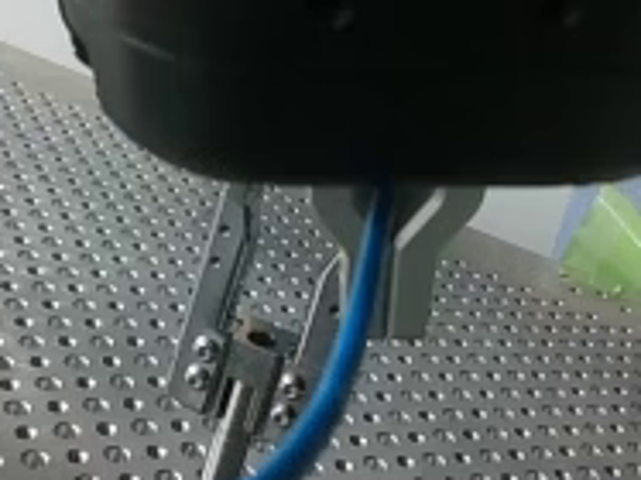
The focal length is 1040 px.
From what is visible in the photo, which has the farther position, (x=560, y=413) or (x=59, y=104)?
(x=59, y=104)

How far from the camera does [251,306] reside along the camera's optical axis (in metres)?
0.48

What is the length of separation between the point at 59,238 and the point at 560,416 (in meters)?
0.25

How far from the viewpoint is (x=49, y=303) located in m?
0.44

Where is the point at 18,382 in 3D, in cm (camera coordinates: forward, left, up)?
(37.9, 11.0, -5.2)

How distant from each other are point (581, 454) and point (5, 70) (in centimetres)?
44.4

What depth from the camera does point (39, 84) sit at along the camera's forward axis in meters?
0.68

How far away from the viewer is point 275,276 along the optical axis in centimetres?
52.1

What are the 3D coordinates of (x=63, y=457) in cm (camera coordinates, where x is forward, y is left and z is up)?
(34.7, 8.6, -7.3)

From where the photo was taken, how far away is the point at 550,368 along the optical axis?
1.696 ft

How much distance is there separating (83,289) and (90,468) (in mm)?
124

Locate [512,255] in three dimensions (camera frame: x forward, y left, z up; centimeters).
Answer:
(64.7, -11.9, -1.0)

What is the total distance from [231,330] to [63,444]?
16.6cm

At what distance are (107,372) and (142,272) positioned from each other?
0.09m

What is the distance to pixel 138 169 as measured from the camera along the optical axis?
0.60 metres

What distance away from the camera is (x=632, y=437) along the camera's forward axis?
1.565 feet

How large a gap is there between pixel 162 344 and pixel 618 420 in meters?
0.22

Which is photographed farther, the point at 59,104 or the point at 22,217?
the point at 59,104

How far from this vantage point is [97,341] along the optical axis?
423mm

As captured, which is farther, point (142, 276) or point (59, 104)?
point (59, 104)

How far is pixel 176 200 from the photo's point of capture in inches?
22.59
